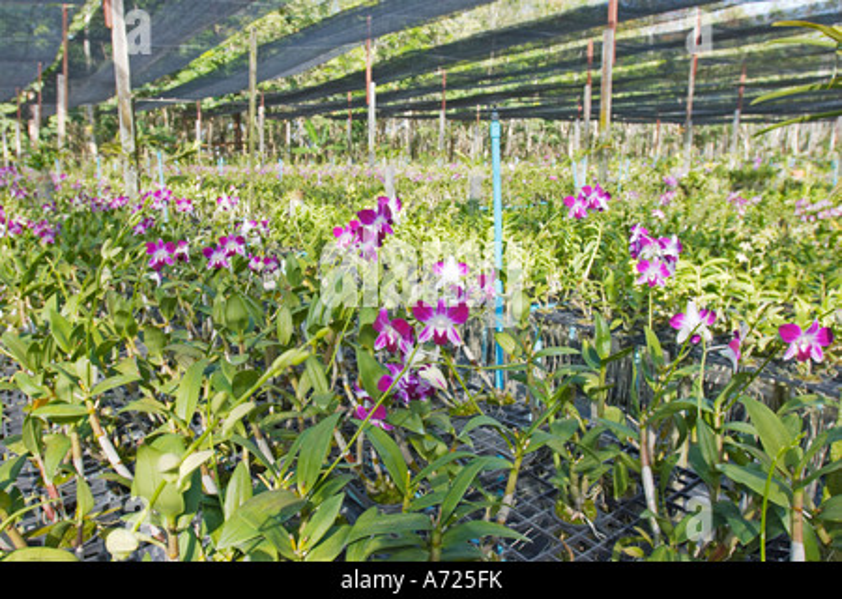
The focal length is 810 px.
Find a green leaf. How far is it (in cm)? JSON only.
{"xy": [259, 517], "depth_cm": 97.8}
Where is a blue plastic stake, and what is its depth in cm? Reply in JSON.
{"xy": [498, 244], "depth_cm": 205.0}
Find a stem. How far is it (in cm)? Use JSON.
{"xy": [648, 478], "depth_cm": 125.5}
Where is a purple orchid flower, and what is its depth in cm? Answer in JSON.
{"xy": [440, 322], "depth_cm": 132.4}
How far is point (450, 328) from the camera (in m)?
1.328
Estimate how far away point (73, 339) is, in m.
1.464
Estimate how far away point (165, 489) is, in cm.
95.6
